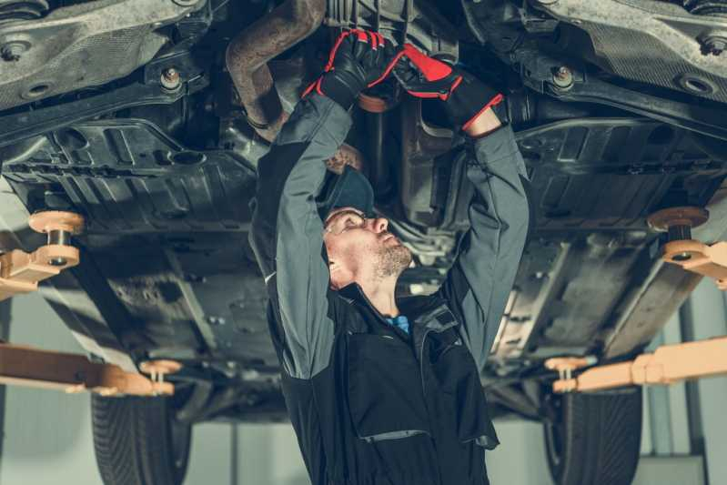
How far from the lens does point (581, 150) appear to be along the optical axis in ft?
11.2

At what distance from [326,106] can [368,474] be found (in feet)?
3.05

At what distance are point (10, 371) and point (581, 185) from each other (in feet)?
7.22

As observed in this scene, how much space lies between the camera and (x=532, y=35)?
3061 millimetres

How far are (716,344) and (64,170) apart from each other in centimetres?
241

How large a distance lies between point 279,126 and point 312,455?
99 cm

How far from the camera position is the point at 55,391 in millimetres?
7711

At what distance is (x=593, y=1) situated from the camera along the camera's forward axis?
2.75 metres

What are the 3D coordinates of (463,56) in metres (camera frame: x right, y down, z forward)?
(0.30, -0.55, 3.31)

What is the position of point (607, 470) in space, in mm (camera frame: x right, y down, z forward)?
(1092, 1022, 4977)

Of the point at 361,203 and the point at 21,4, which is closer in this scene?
the point at 21,4

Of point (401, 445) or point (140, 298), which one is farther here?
point (140, 298)

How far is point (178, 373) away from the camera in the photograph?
4867 mm

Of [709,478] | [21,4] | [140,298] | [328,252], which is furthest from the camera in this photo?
[709,478]

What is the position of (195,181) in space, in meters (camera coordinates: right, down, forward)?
(-0.54, -0.20, 3.57)

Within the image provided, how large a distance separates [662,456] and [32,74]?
6155mm

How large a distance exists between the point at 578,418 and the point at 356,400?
2.41 m

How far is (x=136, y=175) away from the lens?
353cm

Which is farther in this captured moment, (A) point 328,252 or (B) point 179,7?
(A) point 328,252

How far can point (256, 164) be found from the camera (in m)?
3.45

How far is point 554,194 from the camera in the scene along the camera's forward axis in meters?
3.66

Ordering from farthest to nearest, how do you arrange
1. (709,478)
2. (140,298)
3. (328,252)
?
1. (709,478)
2. (140,298)
3. (328,252)

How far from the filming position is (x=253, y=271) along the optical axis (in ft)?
13.6
